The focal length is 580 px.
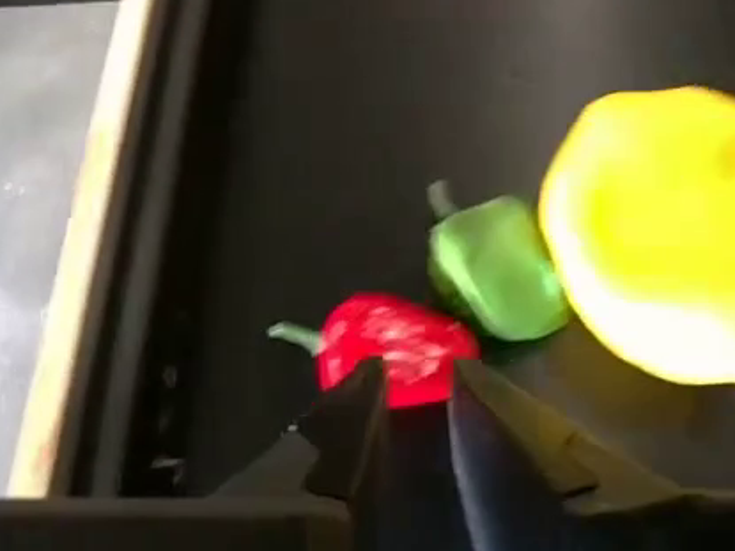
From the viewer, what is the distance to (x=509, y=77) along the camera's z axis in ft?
0.554

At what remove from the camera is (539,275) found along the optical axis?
5.16 inches

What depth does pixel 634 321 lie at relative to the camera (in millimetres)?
118

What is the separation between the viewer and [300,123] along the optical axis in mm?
177

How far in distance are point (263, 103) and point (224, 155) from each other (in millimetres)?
21

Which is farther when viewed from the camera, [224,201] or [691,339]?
[224,201]

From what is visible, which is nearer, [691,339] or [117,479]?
[691,339]

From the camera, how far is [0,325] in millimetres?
1149

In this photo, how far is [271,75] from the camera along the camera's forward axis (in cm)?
18.3

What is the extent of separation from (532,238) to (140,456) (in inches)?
4.31

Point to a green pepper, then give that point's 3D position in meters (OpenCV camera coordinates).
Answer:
(496,270), at (0.030, -0.001, 0.131)

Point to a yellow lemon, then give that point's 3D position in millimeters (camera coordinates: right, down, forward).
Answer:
(696, 236), at (64, -8, 110)

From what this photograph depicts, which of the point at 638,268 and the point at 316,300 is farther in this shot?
the point at 316,300

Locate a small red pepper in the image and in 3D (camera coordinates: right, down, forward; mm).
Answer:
(395, 342), at (6, 15, 131)

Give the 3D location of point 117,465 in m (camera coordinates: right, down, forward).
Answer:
(-0.060, 0.046, 0.137)

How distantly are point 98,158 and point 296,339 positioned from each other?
0.076 m

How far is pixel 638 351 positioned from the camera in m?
0.121

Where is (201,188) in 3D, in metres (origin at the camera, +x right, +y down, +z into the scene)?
(-0.048, -0.025, 0.167)

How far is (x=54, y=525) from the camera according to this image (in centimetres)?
3.4
